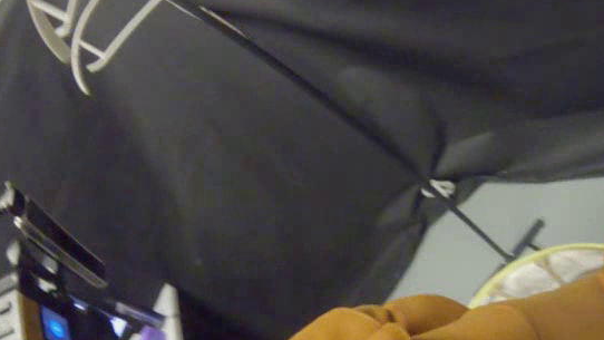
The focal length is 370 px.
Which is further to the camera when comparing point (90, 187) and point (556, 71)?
point (90, 187)

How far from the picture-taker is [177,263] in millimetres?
1317

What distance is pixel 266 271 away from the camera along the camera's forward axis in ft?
4.33

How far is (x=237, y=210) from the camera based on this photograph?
3.908ft

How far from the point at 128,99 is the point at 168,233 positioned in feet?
1.85

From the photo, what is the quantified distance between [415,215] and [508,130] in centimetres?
46.3

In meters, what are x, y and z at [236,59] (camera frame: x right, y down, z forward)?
(-0.189, -0.349, 0.943)

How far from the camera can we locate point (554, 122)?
2.530 ft

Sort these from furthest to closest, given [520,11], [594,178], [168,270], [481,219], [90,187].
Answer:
[168,270], [90,187], [481,219], [594,178], [520,11]

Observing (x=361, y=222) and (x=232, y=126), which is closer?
(x=232, y=126)

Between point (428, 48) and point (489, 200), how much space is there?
569 mm

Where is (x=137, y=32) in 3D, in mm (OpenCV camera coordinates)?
(-501, -475, 914)

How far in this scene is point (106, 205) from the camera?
1189mm

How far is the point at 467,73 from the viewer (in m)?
0.81

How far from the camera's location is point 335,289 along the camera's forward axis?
136.0 centimetres

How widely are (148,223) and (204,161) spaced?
1.231ft

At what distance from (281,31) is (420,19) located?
1.382ft

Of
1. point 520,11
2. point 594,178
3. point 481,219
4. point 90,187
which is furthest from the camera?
point 90,187

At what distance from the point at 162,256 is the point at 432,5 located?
51.21 inches

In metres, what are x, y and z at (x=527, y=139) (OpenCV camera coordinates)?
(0.627, -0.121, 0.865)

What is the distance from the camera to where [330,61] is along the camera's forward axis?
1.03 meters

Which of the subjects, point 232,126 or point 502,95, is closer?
point 502,95

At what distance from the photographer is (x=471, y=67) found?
30.93 inches
